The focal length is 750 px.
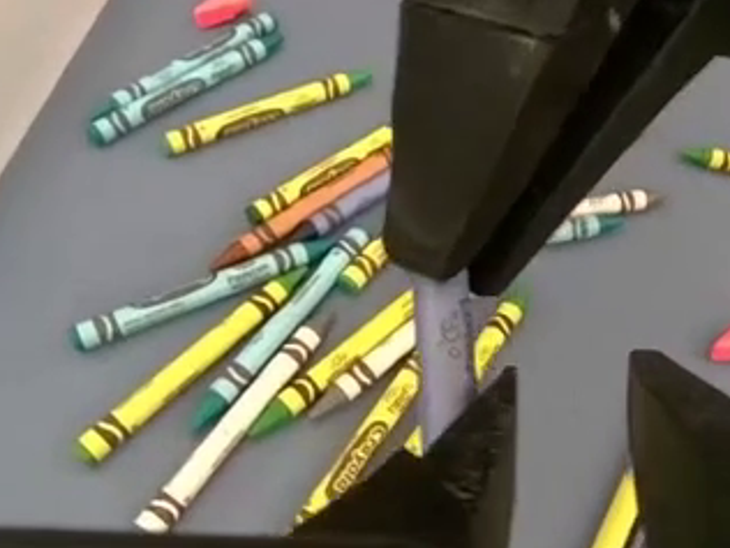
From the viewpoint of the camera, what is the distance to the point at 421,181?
0.10 metres

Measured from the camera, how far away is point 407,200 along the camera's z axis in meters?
0.11

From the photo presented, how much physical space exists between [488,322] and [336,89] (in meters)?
0.12

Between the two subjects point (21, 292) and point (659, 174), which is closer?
point (21, 292)

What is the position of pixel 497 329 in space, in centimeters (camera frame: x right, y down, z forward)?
(4.7, 1.9, 25.9)

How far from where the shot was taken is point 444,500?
0.06 m

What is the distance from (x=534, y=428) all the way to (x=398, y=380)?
0.05 m

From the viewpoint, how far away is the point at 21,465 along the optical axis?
0.24m

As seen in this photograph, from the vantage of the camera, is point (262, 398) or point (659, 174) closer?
point (262, 398)

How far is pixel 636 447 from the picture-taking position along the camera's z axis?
0.09 metres

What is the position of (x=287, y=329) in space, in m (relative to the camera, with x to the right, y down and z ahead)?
(-0.025, 0.018, 0.256)

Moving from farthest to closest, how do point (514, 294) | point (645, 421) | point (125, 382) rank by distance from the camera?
point (514, 294) → point (125, 382) → point (645, 421)

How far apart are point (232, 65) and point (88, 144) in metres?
0.06

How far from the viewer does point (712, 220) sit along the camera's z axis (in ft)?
0.97

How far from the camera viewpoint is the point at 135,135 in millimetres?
306

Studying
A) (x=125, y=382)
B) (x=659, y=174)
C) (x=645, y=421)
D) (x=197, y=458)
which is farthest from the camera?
(x=659, y=174)

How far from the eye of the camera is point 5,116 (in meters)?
0.29

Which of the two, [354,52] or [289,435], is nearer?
[289,435]

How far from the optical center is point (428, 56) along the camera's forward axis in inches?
4.01

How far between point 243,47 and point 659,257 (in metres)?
0.19

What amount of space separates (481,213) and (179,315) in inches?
7.09

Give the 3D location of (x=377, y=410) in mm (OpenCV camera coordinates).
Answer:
(5, 43, 242)

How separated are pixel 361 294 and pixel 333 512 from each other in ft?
0.69
